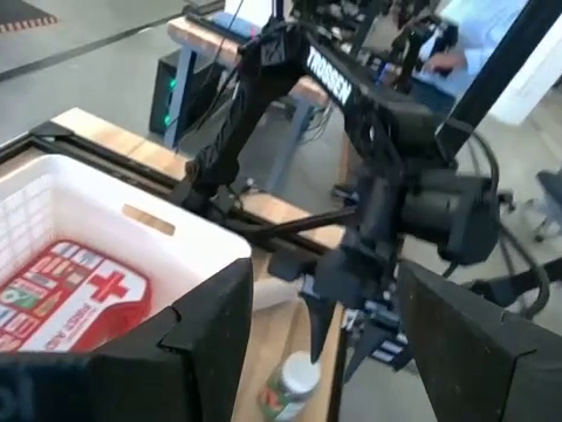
Taking depth into account, point (226, 61) and point (164, 128) are 0.864 meters apart.
Of point (226, 61) and point (165, 249), nearest the camera position is point (165, 249).
In this image, the depth of point (164, 128) is roughly 2.351 meters.
The picture puts point (269, 43) at a depth of 0.503 meters.
